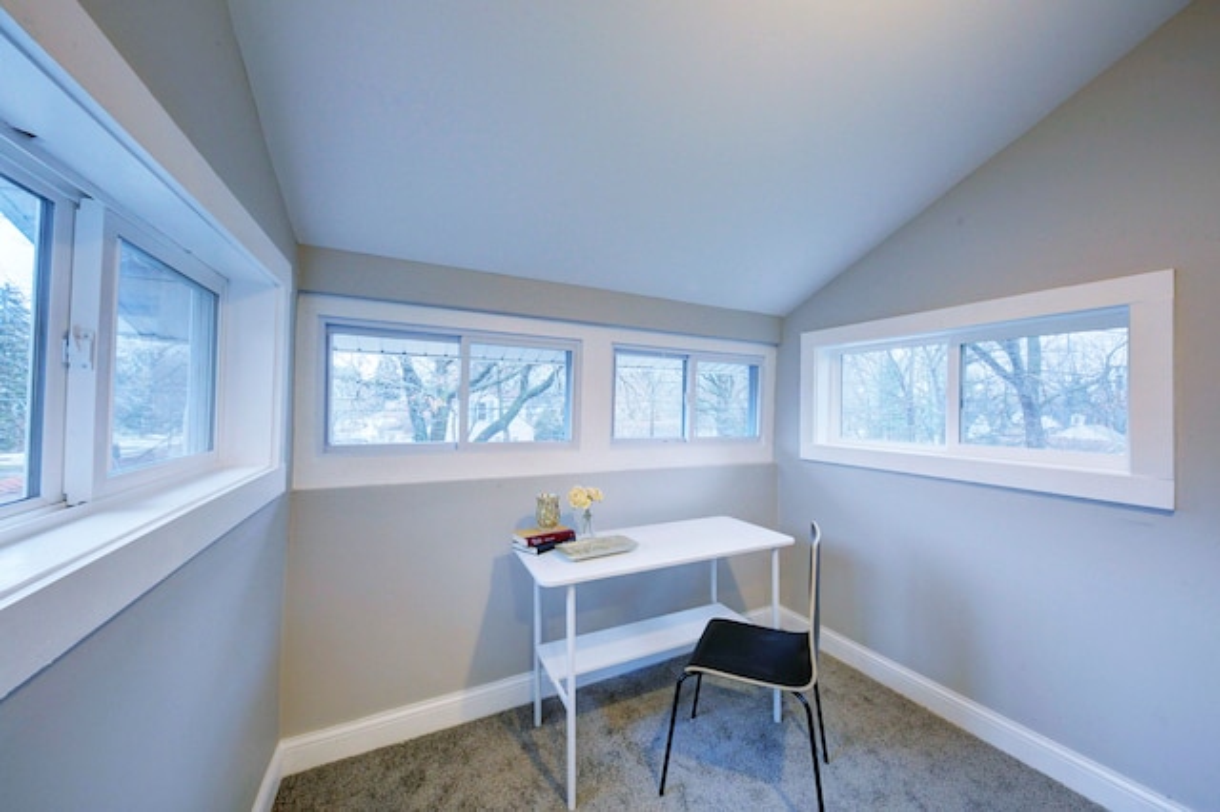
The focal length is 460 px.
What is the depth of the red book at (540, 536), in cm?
191.9
